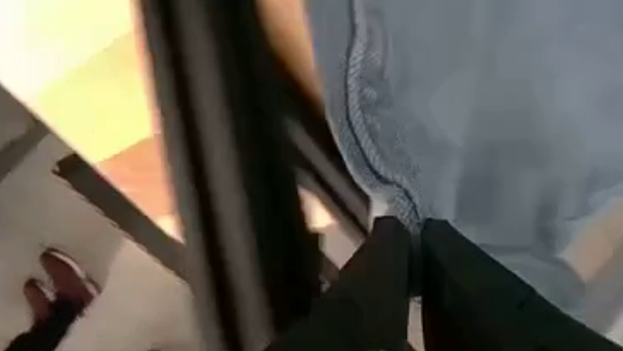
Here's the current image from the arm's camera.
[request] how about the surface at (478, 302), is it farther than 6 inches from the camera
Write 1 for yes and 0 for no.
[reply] 0
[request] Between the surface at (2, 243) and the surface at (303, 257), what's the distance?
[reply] Roughly 82.7 inches.
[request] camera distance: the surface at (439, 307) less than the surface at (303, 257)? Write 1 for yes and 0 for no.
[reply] 1
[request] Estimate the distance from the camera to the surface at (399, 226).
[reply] Roughly 3.9 inches.
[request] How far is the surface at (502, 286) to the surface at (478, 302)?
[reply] Roughly 0.2 inches.
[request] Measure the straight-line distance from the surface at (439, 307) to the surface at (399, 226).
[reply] Roughly 0.8 inches.
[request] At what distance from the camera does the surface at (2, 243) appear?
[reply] Roughly 75.9 inches.
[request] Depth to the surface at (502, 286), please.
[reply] Roughly 2.9 inches.
